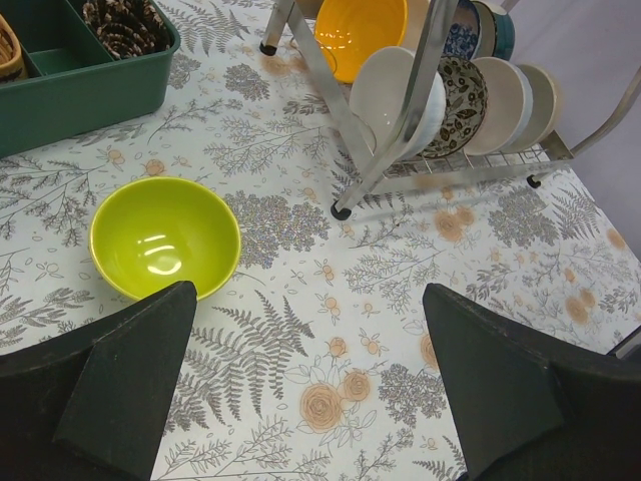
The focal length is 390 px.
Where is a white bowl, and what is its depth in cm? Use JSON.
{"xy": [508, 112], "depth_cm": 45.9}
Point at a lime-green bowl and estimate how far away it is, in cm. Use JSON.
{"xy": [163, 230], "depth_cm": 34.2}
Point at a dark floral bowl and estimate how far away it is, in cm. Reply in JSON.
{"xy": [466, 92], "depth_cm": 42.1}
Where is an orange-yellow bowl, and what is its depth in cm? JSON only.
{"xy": [353, 29], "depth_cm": 48.3}
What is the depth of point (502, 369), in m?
0.089
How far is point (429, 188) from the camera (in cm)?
53.0
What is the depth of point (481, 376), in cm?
10.0
